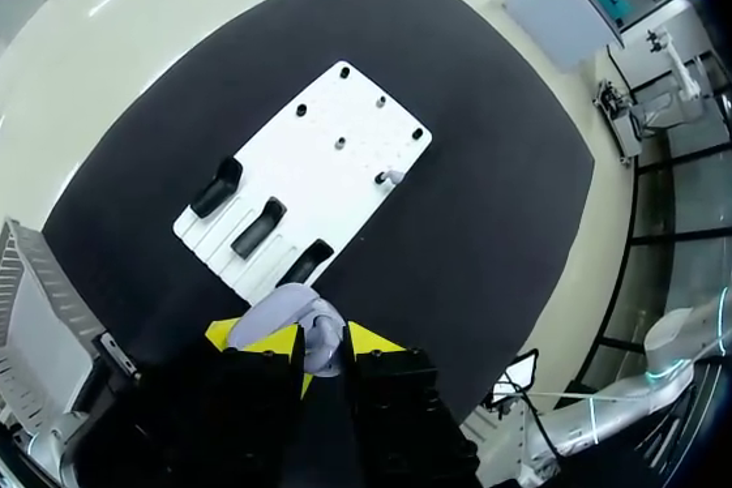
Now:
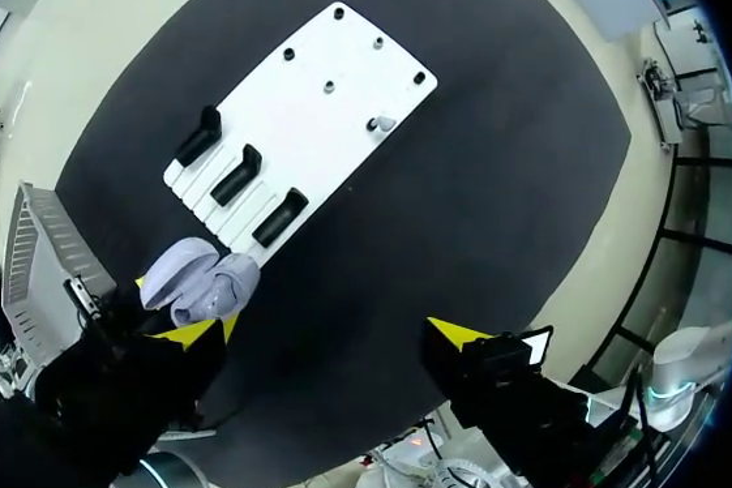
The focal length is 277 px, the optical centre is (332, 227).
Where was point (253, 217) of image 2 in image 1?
[272, 269]
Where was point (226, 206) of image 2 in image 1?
[247, 259]
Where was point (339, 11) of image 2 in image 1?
[345, 70]
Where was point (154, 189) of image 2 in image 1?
[161, 240]
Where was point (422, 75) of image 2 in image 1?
[419, 131]
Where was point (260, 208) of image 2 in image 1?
[278, 260]
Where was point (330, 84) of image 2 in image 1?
[342, 140]
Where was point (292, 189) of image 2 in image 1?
[318, 241]
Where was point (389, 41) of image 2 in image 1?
[390, 100]
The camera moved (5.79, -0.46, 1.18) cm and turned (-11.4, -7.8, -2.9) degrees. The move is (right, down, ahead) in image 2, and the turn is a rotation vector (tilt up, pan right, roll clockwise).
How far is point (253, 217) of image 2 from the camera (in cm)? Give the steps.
Same point in image 1: (272, 269)
Lens distortion: small
With the camera's turn undone = (272, 269) rotated by (11.4, 7.8, 2.9) degrees = (310, 211)
Parallax in x = 310 − 253 = 57 px
Pixels from centre = 310 − 332 = -22 px
Depth = (focal length × move right − pixels from centre × move ahead) / parallax = (277 × 5.79 − (-22) × 1.18) / 57 = (1603.83 − (-25.96)) / 57 = 1629.79 / 57 = 28.6 cm
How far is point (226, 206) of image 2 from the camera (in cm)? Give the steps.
Same point in image 1: (247, 259)
Lens distortion: small
With the camera's turn undone = (247, 259) rotated by (11.4, 7.8, 2.9) degrees = (287, 200)
Parallax in x = 287 − 226 = 61 px
Pixels from centre = 287 − 332 = -45 px
Depth = (focal length × move right − pixels from centre × move ahead) / parallax = (277 × 5.79 − (-45) × 1.18) / 61 = (1603.83 − (-53.1)) / 61 = 1656.93 / 61 = 27.2 cm
